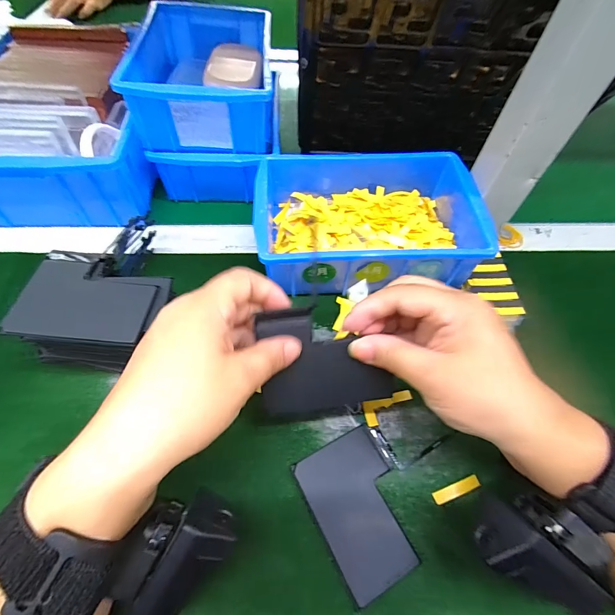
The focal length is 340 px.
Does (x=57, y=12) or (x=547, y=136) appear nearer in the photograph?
(x=547, y=136)

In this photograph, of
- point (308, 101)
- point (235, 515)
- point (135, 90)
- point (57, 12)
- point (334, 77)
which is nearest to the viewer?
point (235, 515)

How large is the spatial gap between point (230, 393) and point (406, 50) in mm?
306

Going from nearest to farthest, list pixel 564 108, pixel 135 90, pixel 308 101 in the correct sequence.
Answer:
pixel 564 108 → pixel 135 90 → pixel 308 101

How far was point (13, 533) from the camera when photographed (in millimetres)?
129

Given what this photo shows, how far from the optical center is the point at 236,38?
410 mm

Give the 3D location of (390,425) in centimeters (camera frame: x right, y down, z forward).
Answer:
(6.3, 9.0, 25.9)

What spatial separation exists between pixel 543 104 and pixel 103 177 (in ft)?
1.181

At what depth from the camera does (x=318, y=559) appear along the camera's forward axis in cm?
20.8

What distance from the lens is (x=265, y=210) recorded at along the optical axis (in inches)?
11.38

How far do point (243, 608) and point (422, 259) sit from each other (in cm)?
26.6

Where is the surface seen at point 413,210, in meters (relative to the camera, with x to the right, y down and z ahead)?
(0.108, -0.098, 0.346)

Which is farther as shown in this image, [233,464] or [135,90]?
[135,90]

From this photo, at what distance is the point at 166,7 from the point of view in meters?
0.376

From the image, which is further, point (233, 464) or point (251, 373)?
point (233, 464)

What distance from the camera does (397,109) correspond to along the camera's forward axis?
0.364 metres

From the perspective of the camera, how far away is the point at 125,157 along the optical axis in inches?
12.41

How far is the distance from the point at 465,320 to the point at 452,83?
10.32 inches

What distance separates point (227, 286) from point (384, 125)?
30.9 cm

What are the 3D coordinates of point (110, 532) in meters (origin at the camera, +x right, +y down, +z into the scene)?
(-0.079, 0.091, 0.137)

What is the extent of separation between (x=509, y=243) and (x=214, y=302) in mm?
333

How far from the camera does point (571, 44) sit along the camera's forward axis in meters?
0.213

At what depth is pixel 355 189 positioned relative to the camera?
0.359 metres
